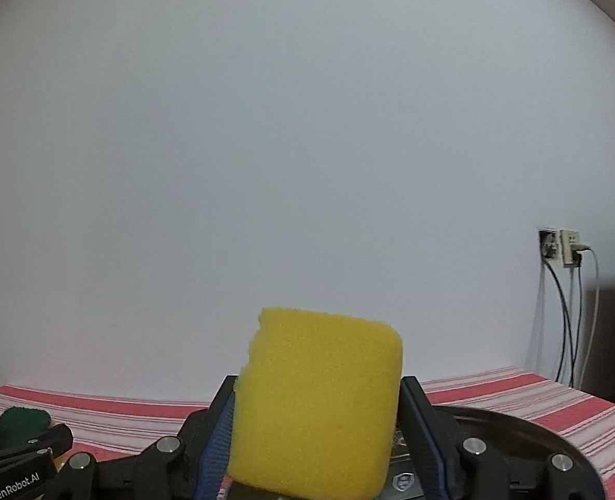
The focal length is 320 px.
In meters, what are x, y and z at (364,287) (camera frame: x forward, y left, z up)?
(0.542, -0.098, -0.063)

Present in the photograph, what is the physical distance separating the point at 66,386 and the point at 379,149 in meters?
0.769

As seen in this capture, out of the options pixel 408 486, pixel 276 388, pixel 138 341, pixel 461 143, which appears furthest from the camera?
pixel 461 143

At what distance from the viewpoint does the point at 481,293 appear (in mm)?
568

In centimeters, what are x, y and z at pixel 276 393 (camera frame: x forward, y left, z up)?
(9.4, 1.0, -4.5)

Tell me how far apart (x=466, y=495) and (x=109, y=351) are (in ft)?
1.981

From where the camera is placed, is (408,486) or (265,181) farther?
(265,181)

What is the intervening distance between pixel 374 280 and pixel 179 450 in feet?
1.650

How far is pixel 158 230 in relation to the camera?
20.03 inches

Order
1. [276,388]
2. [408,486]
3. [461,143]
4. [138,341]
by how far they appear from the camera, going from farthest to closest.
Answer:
1. [461,143]
2. [138,341]
3. [408,486]
4. [276,388]

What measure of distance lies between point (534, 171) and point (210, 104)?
713mm

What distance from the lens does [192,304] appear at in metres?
0.509

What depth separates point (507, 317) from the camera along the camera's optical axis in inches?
22.51

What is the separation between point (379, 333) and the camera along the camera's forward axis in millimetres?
105

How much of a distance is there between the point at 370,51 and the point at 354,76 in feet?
0.290

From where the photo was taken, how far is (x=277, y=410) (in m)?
0.090

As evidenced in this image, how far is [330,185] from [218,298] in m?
0.269

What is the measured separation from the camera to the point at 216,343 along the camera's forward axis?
1.669 ft

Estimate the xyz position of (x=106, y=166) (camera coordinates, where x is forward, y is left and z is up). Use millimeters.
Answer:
(503, 371, 170)

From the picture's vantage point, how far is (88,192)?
496 millimetres

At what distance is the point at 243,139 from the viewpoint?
1.754 feet

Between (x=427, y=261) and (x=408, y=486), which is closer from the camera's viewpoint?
(x=408, y=486)
